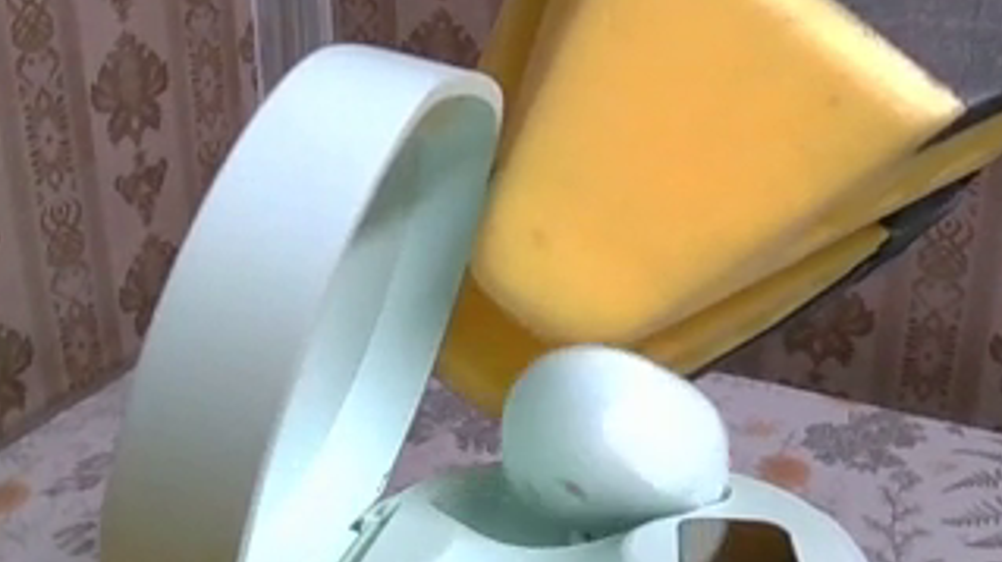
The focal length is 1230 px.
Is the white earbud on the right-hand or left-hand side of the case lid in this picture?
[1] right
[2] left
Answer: 1
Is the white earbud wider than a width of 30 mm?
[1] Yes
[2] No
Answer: 2
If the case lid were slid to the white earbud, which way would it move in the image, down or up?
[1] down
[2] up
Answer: 1
